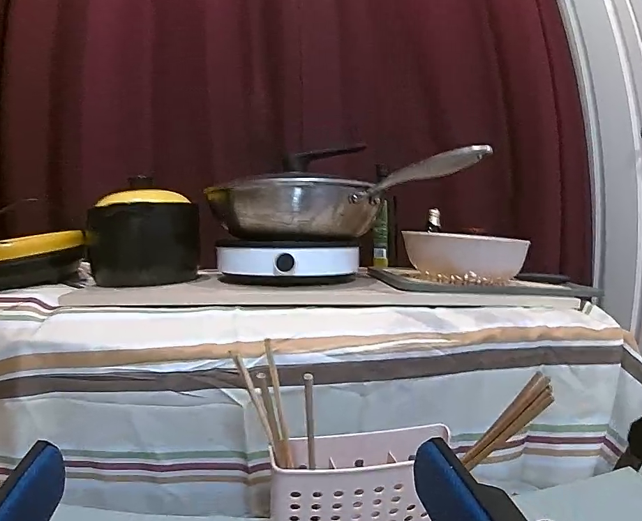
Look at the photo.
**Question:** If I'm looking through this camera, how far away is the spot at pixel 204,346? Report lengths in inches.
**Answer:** It's about 21.1 in away.

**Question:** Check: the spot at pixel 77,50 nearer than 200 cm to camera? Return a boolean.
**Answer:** True

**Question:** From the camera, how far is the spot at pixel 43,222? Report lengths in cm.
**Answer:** Maybe 97.4 cm.

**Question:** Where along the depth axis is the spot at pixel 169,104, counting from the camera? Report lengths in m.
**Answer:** 1.029 m.

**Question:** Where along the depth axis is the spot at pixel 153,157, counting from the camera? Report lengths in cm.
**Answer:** That's 104.2 cm.

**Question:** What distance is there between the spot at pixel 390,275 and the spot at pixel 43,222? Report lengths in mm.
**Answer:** roughly 889 mm

